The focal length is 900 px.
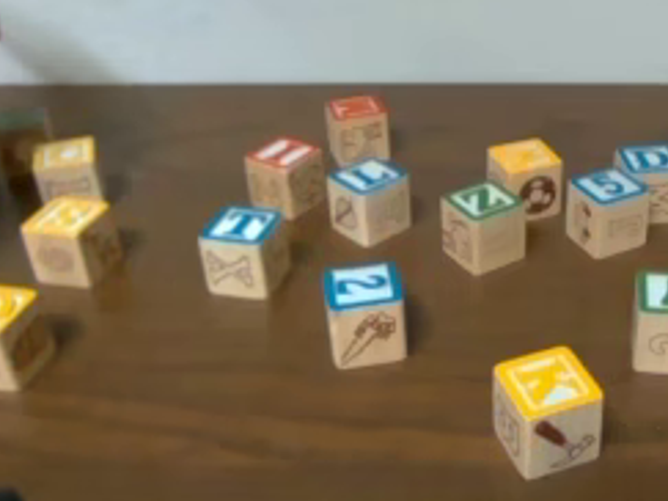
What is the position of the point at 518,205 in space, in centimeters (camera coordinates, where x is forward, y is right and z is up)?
(40.7, 8.6, 2.1)

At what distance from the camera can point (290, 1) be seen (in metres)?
0.60

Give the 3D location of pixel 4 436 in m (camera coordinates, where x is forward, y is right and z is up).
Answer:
(0.360, -0.122, -0.070)

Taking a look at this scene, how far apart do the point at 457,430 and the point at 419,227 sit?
14.7cm

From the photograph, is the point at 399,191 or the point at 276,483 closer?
the point at 276,483

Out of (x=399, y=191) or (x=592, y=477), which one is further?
(x=399, y=191)

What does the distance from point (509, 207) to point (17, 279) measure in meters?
0.24

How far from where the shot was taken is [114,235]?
447 millimetres

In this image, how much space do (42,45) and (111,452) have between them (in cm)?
39.4

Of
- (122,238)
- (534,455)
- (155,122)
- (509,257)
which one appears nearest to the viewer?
(534,455)

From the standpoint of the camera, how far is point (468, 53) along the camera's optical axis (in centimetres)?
59.6

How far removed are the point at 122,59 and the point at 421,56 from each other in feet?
0.69

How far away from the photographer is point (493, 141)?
0.53 m

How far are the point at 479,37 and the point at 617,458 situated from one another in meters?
0.35

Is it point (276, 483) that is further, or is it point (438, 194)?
point (438, 194)

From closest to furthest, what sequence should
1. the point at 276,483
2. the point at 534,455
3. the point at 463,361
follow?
the point at 534,455 → the point at 276,483 → the point at 463,361

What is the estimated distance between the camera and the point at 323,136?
1.821ft

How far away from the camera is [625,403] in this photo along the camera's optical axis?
0.33 metres

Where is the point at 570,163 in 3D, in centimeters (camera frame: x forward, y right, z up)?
(49.5, 13.5, 4.9)

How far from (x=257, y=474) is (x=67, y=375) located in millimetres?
104

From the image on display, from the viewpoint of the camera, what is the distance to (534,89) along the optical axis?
59.0 centimetres

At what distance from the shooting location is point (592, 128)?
0.53 metres

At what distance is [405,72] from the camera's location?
61.3 cm
